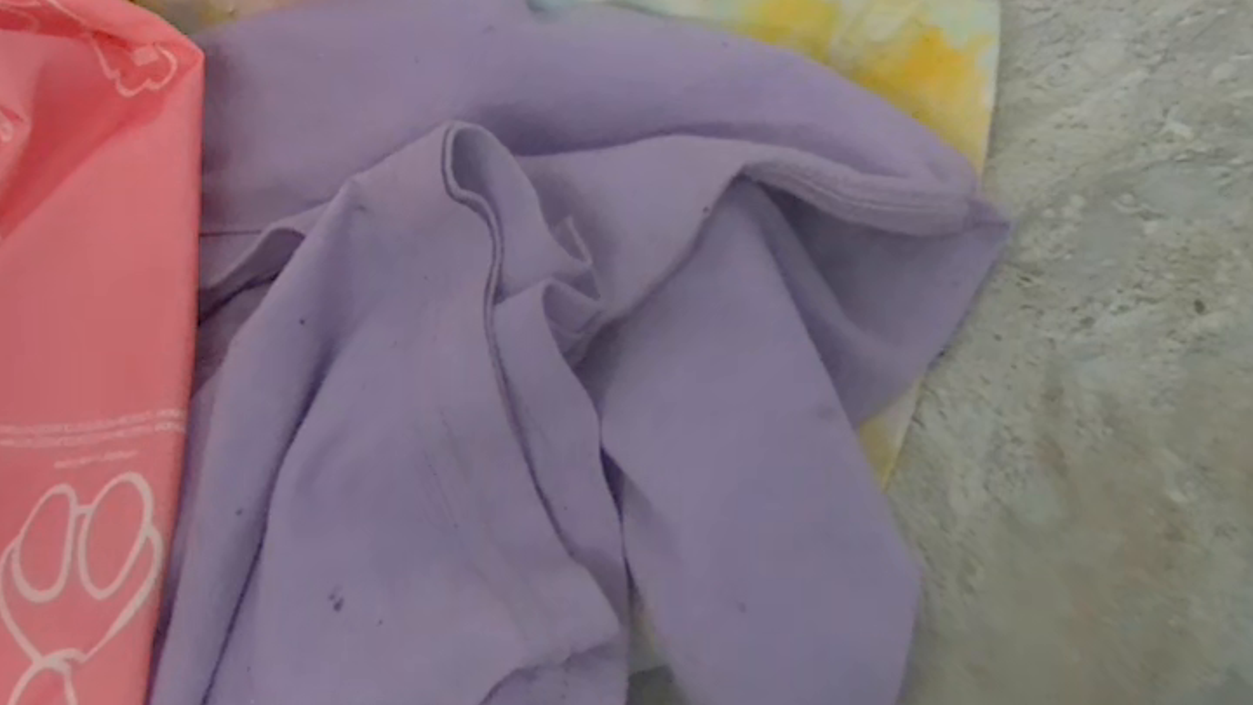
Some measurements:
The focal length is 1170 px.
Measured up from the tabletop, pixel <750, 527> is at 1.2 inches.
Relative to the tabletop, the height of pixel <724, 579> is 1.2 inches.
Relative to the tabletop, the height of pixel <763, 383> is 1.2 inches.
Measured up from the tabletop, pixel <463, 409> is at 1.7 inches.
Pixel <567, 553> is 0.9 inches above the tabletop.
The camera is 9.9 inches above the tabletop.
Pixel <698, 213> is 1.6 inches above the tabletop.
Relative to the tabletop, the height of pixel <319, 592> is 1.5 inches.
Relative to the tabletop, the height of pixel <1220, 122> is 0.0 inches.
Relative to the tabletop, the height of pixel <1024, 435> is 0.0 inches.
